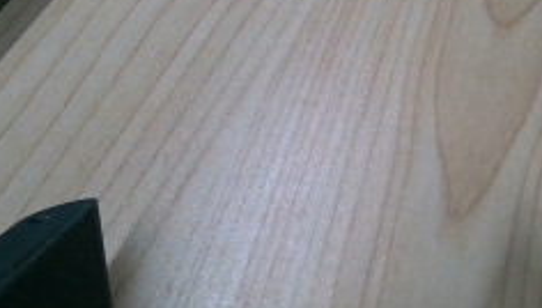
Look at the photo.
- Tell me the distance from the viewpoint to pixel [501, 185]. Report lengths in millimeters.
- 131 mm from the camera.
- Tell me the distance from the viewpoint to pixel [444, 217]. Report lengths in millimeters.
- 127 mm from the camera.
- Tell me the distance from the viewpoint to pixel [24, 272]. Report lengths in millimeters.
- 68 mm from the camera.
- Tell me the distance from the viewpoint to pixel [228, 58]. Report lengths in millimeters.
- 155 mm from the camera.
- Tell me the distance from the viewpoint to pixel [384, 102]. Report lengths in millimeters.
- 146 mm from the camera.
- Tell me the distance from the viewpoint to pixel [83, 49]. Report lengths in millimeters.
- 158 mm from the camera.
